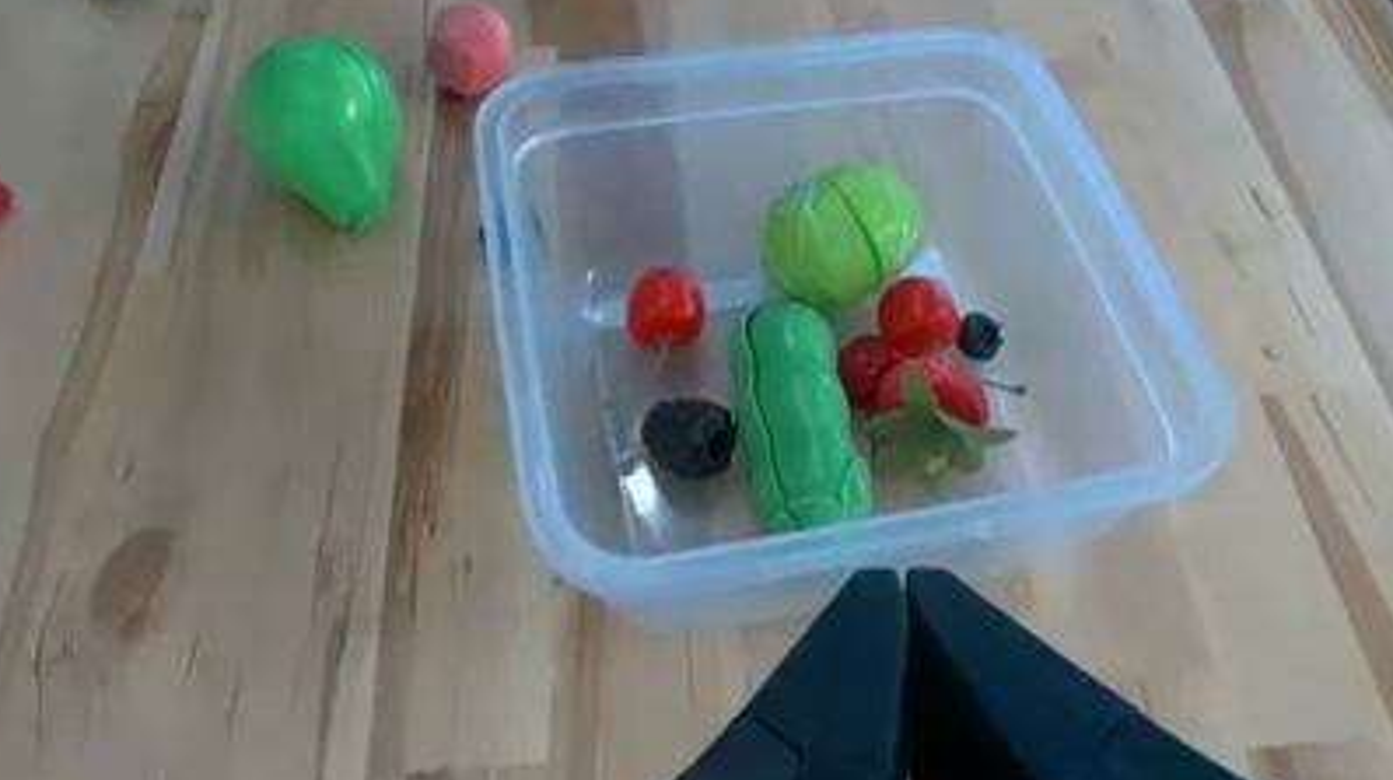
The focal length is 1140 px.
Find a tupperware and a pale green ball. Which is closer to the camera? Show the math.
Tupperware: pixel (1153, 316), depth: about 29.6 cm
Pale green ball: pixel (845, 236), depth: about 34.0 cm
Compare the depths: 29.6 < 34.0
Closer to the camera: tupperware
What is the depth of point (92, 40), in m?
0.416
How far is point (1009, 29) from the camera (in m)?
0.471
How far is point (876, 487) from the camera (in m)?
0.331
